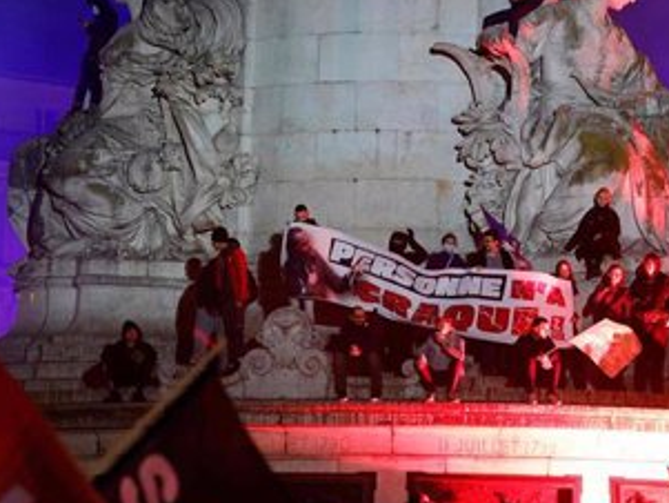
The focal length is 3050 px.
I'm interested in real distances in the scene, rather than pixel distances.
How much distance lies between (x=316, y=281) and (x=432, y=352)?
5.68ft

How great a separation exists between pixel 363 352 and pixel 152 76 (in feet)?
20.1

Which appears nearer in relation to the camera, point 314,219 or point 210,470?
point 210,470

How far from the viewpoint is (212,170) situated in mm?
41497

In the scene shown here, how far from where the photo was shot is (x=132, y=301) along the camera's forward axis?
134ft

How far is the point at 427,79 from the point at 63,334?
6.07 m

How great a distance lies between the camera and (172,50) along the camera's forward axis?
4168cm

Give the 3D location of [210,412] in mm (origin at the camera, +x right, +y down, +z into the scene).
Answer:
(-615, 796, 15101)

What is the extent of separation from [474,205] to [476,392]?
4.13 metres

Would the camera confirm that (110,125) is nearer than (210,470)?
No

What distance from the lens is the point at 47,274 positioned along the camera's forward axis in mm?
41213

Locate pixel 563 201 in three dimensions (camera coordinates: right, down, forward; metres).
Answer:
(3.02, -0.66, 40.30)

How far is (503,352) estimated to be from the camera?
1486 inches

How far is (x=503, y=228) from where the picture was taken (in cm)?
4009

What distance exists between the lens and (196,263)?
130ft

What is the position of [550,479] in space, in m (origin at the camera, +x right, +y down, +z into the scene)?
(2.61, 2.76, 36.89)

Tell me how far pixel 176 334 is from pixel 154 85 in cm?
390

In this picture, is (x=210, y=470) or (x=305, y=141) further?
(x=305, y=141)

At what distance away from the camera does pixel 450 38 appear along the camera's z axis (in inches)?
1645

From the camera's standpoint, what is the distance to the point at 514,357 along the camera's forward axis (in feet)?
123

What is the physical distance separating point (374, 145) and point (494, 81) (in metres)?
1.85
